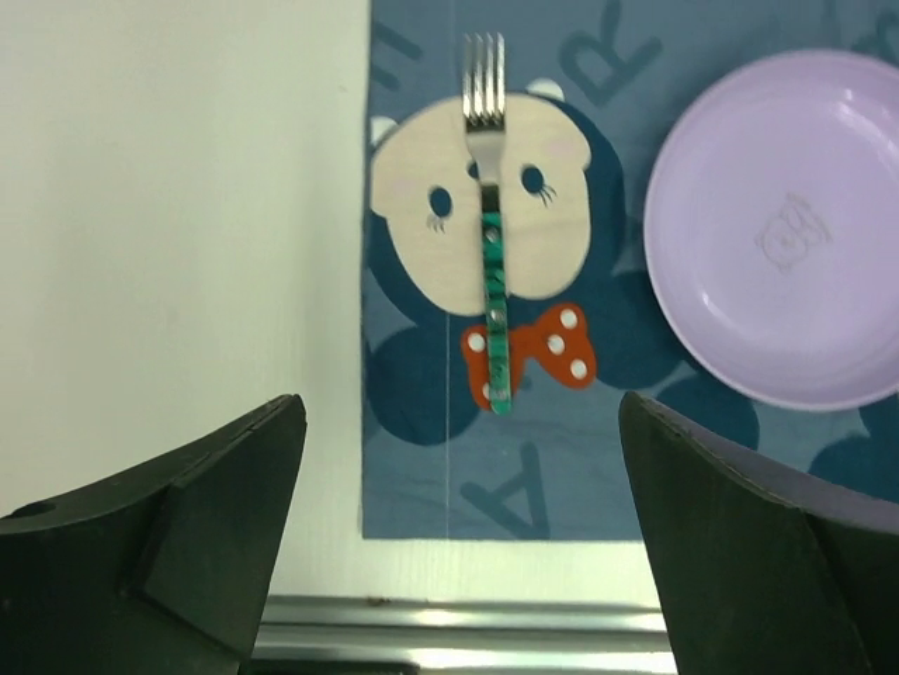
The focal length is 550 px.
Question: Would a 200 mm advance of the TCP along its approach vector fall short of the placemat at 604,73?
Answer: yes

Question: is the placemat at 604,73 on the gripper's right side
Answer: yes

